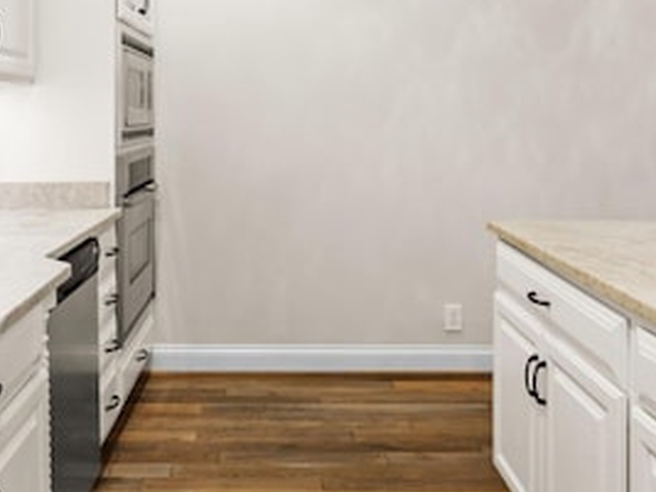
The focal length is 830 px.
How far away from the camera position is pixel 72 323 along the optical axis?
2319 mm

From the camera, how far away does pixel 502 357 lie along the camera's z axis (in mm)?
2693

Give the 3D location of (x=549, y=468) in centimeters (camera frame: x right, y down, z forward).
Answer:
(56, 56, 225)

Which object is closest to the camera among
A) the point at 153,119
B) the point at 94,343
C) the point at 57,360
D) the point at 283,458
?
the point at 57,360

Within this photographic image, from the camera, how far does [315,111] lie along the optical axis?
390 cm

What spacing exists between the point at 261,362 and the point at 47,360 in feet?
6.92

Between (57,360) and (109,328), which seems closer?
(57,360)

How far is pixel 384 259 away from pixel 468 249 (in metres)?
0.40

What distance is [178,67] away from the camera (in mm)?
3833

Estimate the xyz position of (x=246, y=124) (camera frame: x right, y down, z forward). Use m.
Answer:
(-0.39, -0.58, 3.89)

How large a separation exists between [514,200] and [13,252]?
2.56 metres

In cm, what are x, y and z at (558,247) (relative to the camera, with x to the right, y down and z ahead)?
(61, 0, 228)

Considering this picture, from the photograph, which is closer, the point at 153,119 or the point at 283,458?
the point at 283,458

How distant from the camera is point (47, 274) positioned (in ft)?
6.19

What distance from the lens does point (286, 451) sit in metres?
3.17

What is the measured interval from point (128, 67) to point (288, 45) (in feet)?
3.05

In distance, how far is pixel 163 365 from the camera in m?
4.03

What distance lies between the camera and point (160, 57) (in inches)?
150

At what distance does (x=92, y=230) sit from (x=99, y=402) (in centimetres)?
57

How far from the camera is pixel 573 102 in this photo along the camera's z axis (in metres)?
3.99

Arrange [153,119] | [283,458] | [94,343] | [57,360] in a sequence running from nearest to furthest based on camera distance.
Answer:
[57,360] → [94,343] → [283,458] → [153,119]

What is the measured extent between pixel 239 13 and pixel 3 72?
1.46 m

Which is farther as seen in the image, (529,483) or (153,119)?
(153,119)
